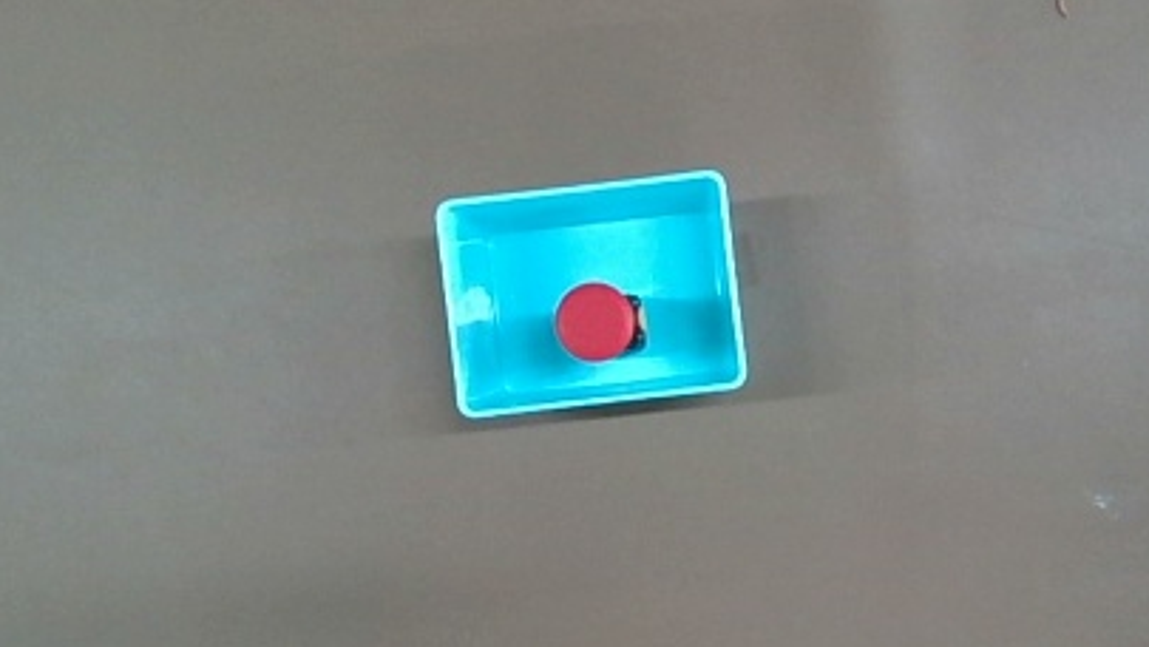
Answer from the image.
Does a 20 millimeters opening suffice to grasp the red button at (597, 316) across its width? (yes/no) No
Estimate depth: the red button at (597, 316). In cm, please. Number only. 54.0
